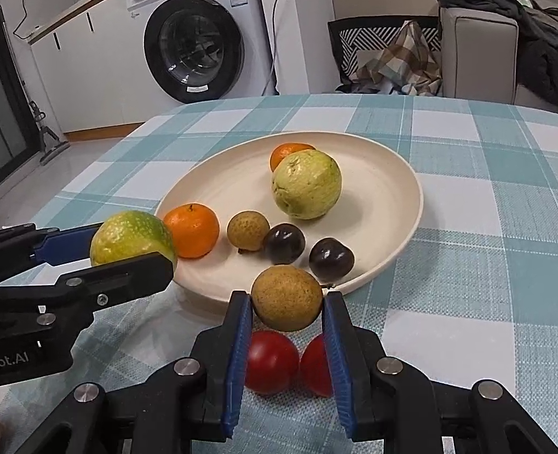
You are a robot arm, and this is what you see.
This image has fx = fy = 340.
How far back from the lens is the small brown longan at (287,298)? (in cm)

That's 11.5 cm.

Judge whether the spot at (64,258) lies more than 10 cm away from the camera.

Yep

Which is more close to camera, the plate at (402,193) or the spot at (172,57)?

the plate at (402,193)

Not the pixel distance, the real one: how far is the plate at (402,193) from the spot at (542,293)? (in cm)

About 12.3 cm, straight-line.

For this image, determine the depth of the spot at (298,447). (in cm)

Estimated at 13.0 cm.

Could you figure out which of the spot at (307,238) and the spot at (124,424) is farther away?

That would be the spot at (307,238).

Is the spot at (384,187) more in the foreground than the spot at (542,293)?

Nope

how far is it the small brown longan at (287,298) to the spot at (124,424)
(in cm)

Around 6.9 cm, point to point.

